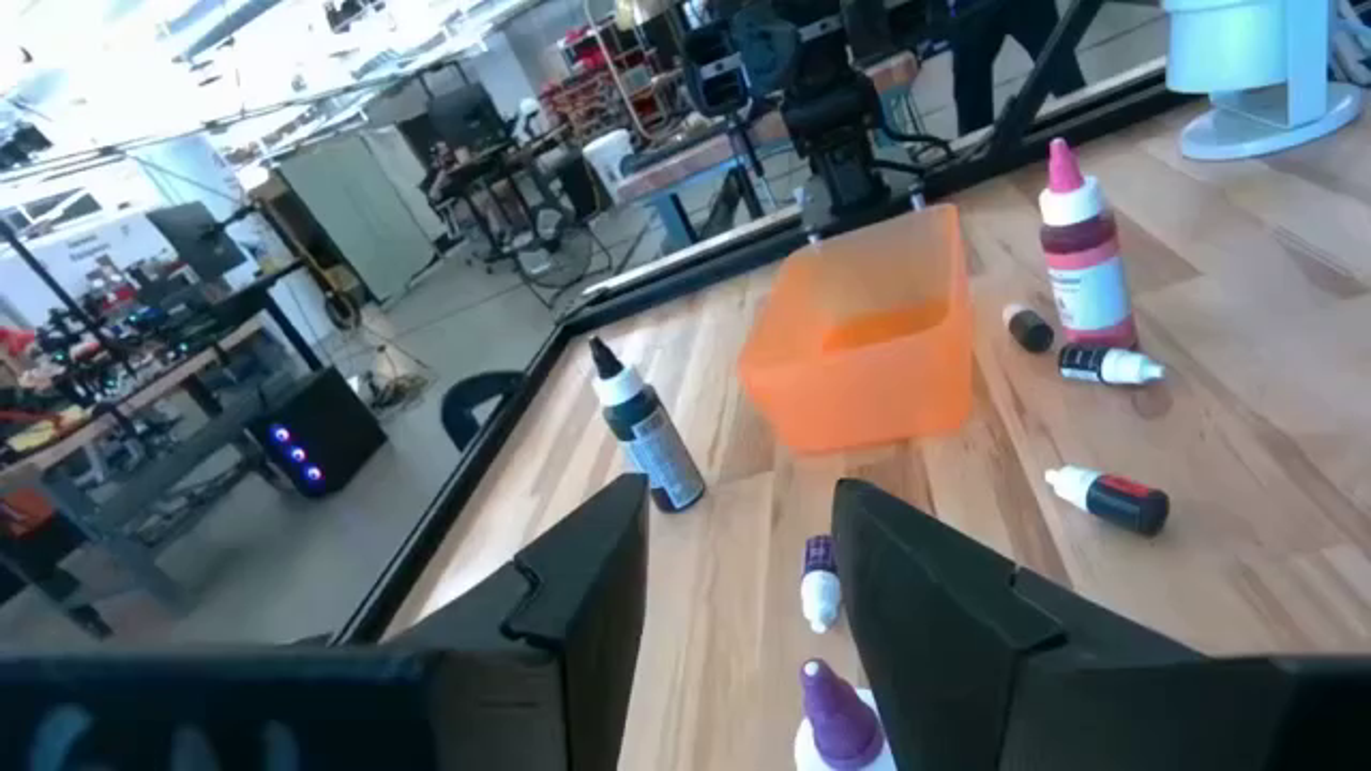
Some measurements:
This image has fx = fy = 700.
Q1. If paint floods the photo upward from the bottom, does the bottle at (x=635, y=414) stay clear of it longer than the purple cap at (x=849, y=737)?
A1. Yes

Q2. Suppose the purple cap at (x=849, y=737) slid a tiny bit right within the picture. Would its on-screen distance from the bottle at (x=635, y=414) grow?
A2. Yes

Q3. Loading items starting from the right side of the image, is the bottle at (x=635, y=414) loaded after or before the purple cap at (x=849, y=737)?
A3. After

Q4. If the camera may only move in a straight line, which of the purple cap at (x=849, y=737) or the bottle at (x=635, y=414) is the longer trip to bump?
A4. The bottle

